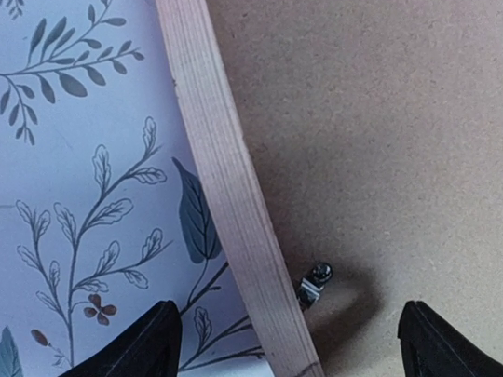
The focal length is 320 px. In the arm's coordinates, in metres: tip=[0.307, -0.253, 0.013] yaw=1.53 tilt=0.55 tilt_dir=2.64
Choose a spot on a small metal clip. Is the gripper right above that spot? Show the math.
Small metal clip: pixel (314, 281)
Going straight down, the gripper lands at: (290, 321)
Error right in the image: about 0.009 m
Error up in the image: about 0.012 m
Image right, in the arm's axes = (cos(yaw), sin(yaw)) = (cos(1.53), sin(1.53)) = (0.041, 0.999)
Image up, in the arm's axes = (-sin(yaw), cos(yaw)) = (-0.999, 0.041)
Move = error right * image right + error up * image up = 0.009 * (0.041, 0.999) + 0.012 * (-0.999, 0.041) = (-0.012, 0.009) m
New position = tip + move = (0.307, -0.253) + (-0.012, 0.009) = (0.295, -0.244) m
Length of the move = sqrt((-0.012)^2 + 0.009^2) = 0.015 m
Lined up (within 0.02 m)? 0.015 < 0.02, so yes
